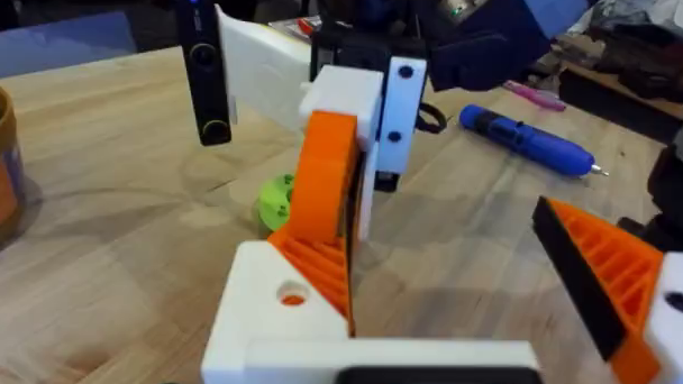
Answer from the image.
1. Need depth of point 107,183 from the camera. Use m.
0.398 meters
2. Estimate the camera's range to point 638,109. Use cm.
158.4 centimeters
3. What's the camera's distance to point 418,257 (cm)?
40.8 centimeters
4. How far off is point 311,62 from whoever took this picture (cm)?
23.7 centimeters
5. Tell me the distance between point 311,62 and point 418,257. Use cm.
24.1 centimeters
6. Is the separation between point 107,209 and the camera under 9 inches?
No
